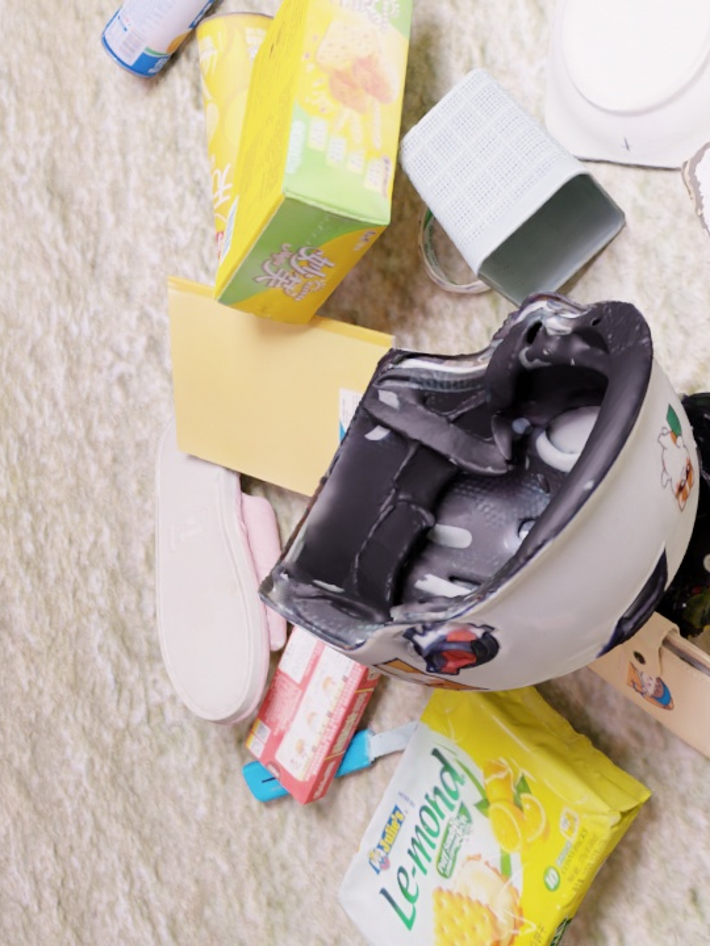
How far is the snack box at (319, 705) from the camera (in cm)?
90.7
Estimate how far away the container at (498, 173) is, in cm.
75.3
